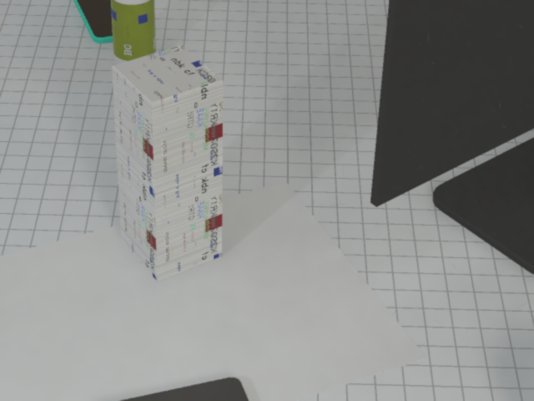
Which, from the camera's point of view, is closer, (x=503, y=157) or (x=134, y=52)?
(x=503, y=157)

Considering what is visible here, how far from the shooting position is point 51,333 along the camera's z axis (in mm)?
1150

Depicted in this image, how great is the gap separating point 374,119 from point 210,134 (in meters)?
0.334

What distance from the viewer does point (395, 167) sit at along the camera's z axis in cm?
110.4

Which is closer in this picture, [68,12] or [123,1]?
[123,1]

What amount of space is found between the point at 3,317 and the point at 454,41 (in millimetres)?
464

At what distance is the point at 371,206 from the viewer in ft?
4.297

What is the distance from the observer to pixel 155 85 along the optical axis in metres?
1.111

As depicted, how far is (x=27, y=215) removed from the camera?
4.214 feet

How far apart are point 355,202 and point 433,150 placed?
199 millimetres

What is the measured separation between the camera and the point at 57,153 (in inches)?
53.89

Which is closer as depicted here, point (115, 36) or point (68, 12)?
point (115, 36)

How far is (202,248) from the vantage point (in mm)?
1219

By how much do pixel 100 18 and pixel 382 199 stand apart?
59.4 centimetres

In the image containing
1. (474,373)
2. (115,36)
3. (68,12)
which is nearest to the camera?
(474,373)

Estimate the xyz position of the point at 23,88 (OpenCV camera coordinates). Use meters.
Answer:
(-0.273, -0.125, 1.466)

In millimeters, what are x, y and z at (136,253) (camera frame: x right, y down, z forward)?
(-123, 50, 1230)

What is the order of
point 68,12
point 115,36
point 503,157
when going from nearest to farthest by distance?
1. point 503,157
2. point 115,36
3. point 68,12

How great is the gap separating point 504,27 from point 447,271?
0.250 meters

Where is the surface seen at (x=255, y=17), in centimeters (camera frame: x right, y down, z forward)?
(-1.4, -22.6, 161.0)

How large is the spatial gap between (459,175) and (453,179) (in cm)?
1.0

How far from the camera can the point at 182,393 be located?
108.5cm

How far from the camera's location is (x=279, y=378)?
111.4cm
